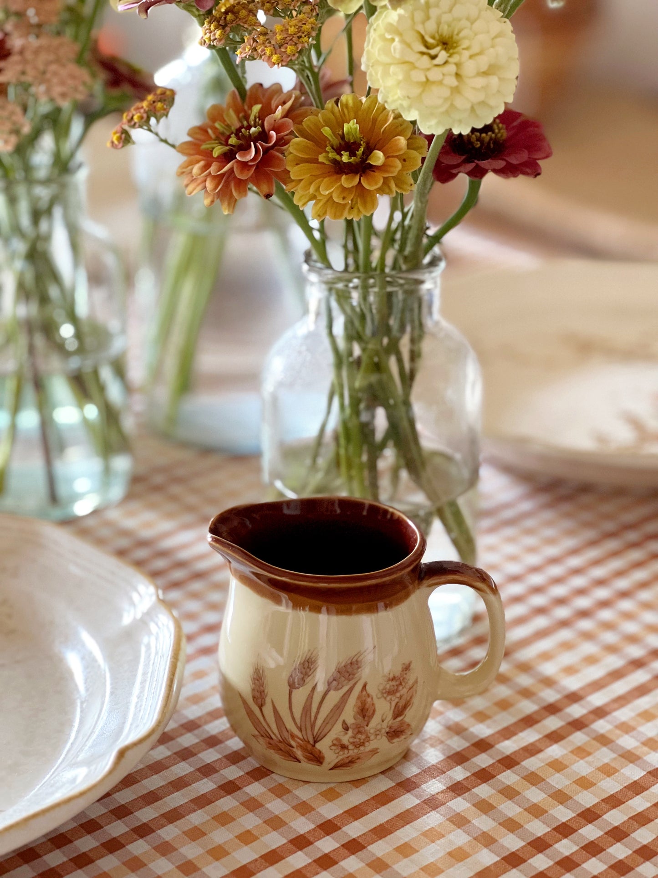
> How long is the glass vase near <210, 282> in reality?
21.9 cm
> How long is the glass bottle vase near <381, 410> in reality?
16.5 cm
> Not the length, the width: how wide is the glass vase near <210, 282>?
8.8 cm
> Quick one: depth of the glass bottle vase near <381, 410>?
65.3 cm
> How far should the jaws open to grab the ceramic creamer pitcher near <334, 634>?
10.4 cm
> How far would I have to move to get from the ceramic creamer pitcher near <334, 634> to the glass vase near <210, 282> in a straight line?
33.1 cm
